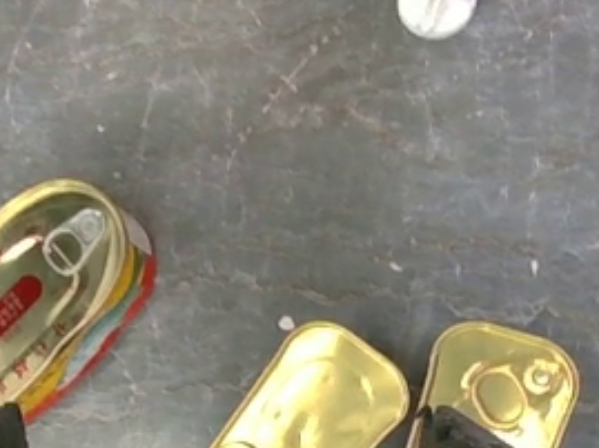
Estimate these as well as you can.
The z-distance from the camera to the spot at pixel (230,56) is 17.1 inches.
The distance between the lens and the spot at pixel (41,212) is 15.1 inches.
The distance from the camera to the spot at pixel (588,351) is 14.8 inches.
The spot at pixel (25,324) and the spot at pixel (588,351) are 9.6 inches apart.
